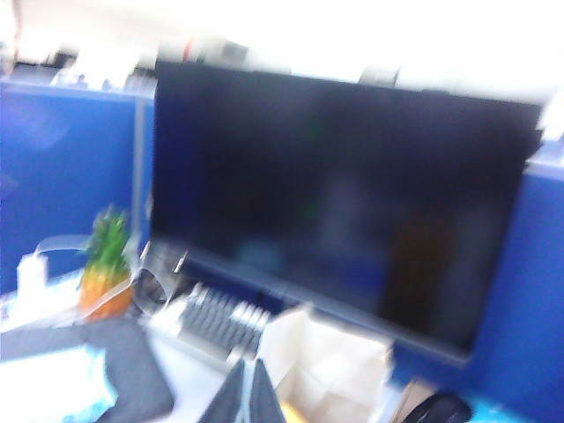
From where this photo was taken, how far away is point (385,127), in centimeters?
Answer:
~56.4 cm
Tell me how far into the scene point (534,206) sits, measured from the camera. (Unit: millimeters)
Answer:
~601 mm
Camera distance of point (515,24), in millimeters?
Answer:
~2638 mm
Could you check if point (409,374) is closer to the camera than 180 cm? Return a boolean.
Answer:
True
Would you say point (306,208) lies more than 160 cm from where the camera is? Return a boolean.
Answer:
False
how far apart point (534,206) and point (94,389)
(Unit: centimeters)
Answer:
~69.5 cm
